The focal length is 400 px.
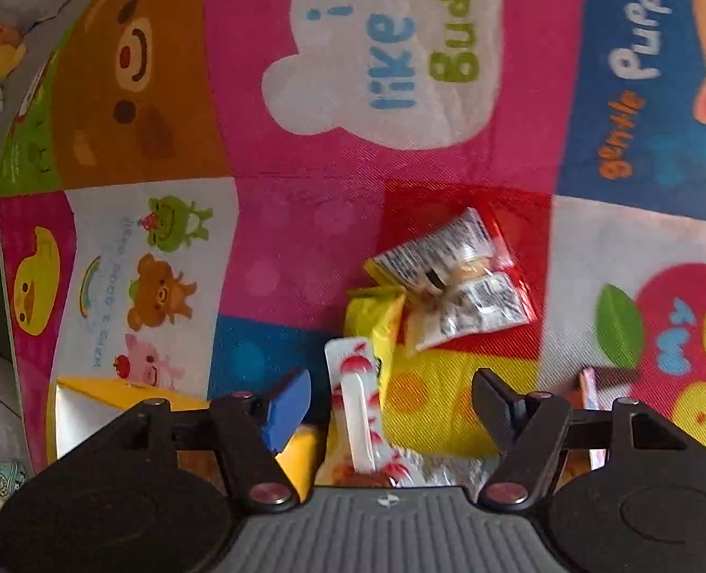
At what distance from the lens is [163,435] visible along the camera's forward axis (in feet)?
0.24

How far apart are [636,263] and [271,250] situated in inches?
8.78

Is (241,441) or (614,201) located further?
(614,201)

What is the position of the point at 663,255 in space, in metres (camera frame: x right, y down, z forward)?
(0.179, -0.018, 0.182)

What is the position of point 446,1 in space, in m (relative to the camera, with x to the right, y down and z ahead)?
(0.041, -0.133, 0.149)

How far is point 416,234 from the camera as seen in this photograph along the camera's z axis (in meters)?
0.23

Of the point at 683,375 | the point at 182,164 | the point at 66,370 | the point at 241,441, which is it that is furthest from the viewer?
the point at 66,370

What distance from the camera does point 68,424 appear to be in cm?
19.4

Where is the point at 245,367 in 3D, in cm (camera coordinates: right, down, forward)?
(-6.9, 5.1, 24.4)

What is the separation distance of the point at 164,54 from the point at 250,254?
0.476 ft

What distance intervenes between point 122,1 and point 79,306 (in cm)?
25.6

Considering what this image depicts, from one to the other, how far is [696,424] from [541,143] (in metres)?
0.19

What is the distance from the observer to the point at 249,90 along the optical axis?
20.5 cm

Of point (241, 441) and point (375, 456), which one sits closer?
point (241, 441)

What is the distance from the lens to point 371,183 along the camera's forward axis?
23.2 cm

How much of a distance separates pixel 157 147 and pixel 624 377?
1.078 ft

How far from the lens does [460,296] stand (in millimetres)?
189

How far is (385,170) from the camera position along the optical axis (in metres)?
0.22

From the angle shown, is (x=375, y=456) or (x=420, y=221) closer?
(x=375, y=456)

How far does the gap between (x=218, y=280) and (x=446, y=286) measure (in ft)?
0.50

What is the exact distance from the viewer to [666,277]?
18.0 cm

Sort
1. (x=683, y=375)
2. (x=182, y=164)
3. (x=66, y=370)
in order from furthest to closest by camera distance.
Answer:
(x=66, y=370)
(x=182, y=164)
(x=683, y=375)

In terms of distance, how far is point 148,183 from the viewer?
0.27 meters
